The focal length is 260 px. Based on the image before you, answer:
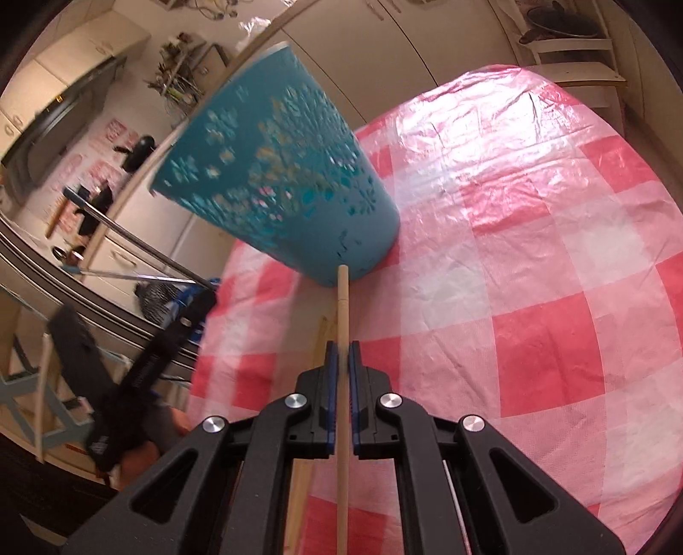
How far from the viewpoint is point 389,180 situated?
236 millimetres

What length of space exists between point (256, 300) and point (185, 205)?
157 millimetres

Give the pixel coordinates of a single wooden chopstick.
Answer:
(342,325)

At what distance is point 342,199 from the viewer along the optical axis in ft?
0.50

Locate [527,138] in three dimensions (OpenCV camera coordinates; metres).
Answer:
(0.153, -0.123, 0.153)

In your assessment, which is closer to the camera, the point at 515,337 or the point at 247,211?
the point at 515,337

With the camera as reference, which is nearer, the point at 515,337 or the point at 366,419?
the point at 366,419

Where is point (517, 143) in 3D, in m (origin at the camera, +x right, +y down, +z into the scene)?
(0.144, -0.118, 0.158)

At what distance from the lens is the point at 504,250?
13.7cm

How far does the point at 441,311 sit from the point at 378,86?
1.09 metres

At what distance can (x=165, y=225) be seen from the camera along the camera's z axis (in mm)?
979

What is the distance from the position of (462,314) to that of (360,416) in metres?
0.09

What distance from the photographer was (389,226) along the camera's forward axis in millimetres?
189

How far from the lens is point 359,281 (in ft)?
0.66

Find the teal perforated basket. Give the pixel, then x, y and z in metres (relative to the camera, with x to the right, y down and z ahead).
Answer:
[299,188], at (-0.024, -0.053, 0.135)

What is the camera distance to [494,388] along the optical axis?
10.7 centimetres

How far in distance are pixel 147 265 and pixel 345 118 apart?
1.09 metres

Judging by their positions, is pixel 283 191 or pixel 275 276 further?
pixel 275 276

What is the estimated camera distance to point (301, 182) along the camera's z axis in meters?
0.13
